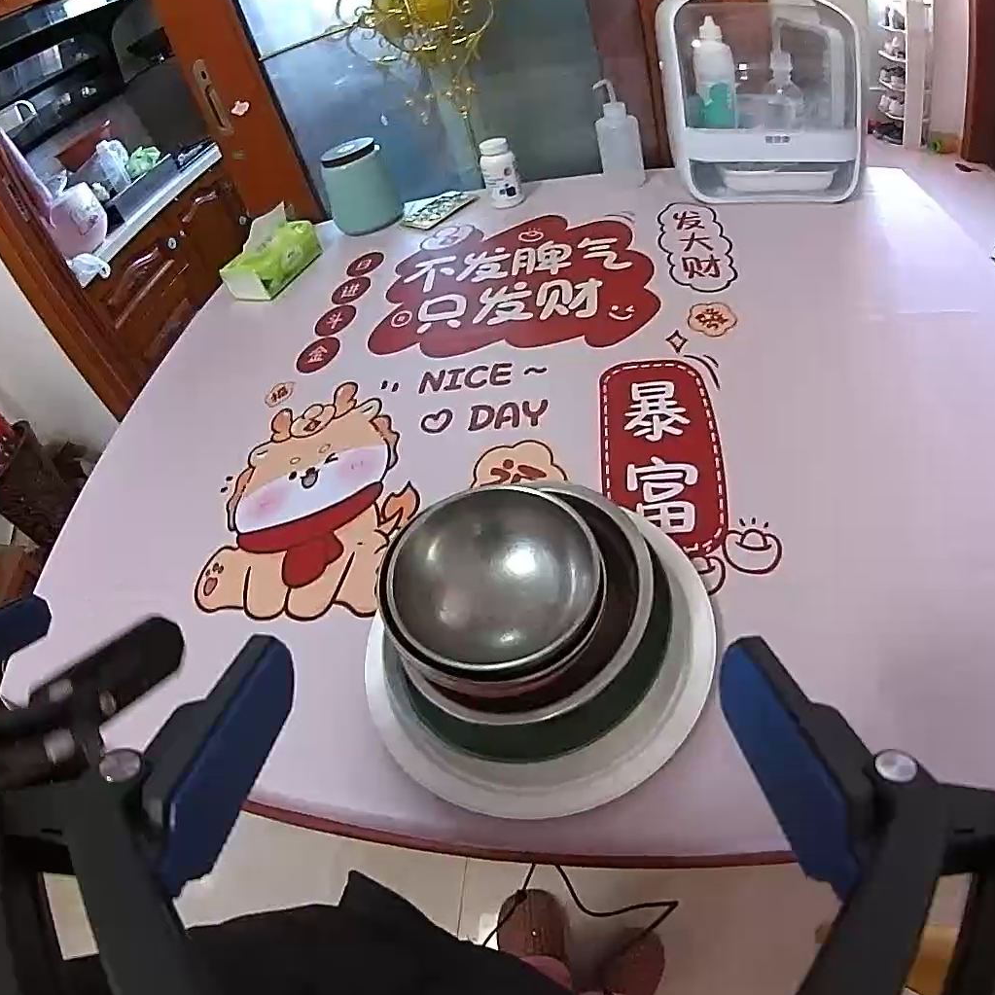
Operator: If an object at the centre and the tissue box @ (263, 270) were listed from right to left, would the tissue box @ (263, 270) be listed after or before the centre object?
Robot: after
Operator: Would cropping away the right half of this picture keep the tissue box @ (263, 270) in view?
Robot: yes
